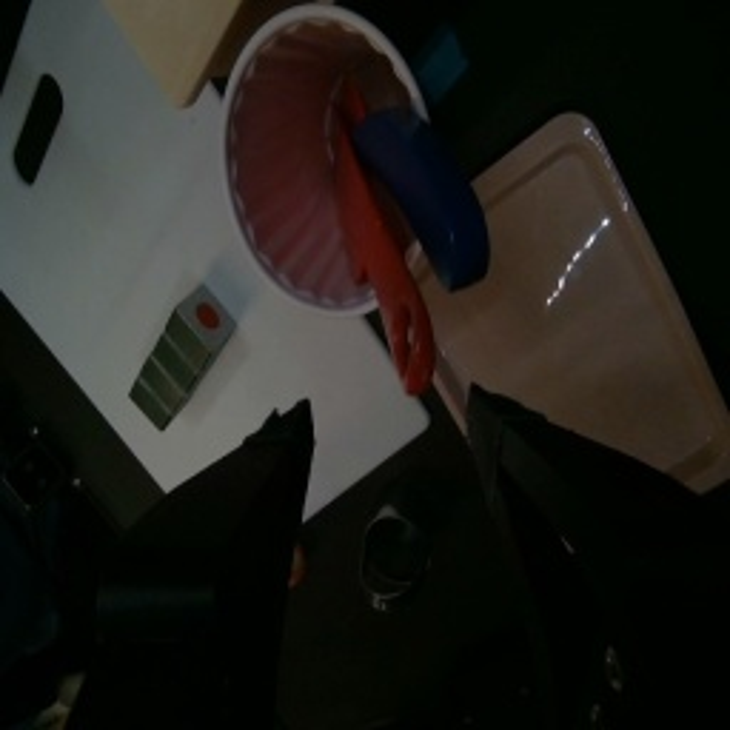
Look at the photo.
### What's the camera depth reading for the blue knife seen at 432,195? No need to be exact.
16 centimeters

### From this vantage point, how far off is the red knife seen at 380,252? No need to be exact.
20 centimeters

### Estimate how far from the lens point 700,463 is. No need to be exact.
31 centimeters

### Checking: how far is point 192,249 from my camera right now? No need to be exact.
35 centimeters

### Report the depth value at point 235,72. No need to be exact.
19 centimeters

